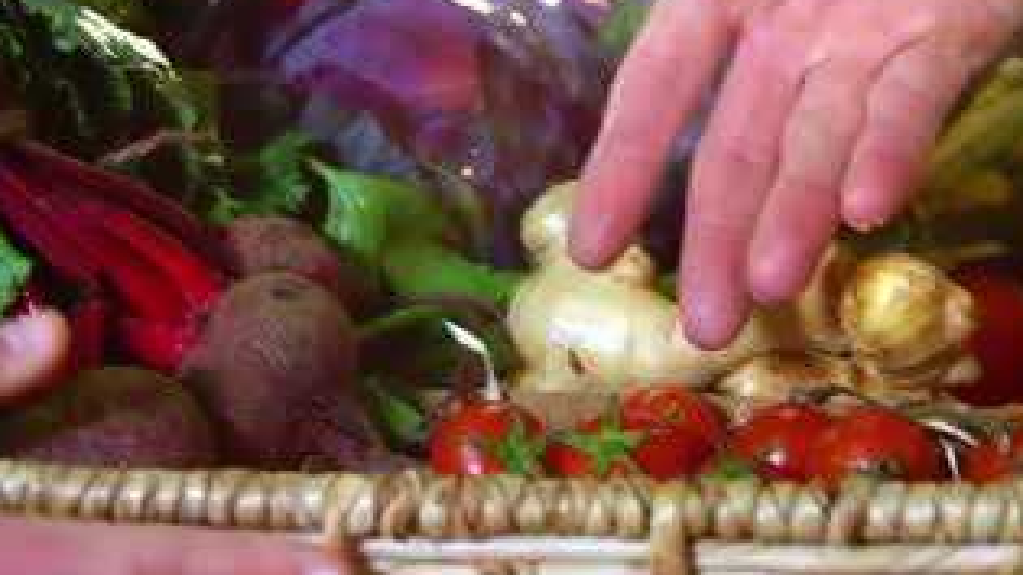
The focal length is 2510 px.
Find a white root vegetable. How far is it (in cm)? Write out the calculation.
Position in the image: (657, 345)
Edge pixels: (511, 313), (972, 329)
Span in the image = √((972 − 511)² + (329 − 313)²) = 461 px
Physical span ≈ 13.4 cm
Distance from the camera = focal length × physical span / span in the image = 2510 × 13.4 / 461 = 73.0 cm
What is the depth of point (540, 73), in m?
0.813
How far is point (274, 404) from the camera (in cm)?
65.8
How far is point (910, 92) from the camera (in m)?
0.720
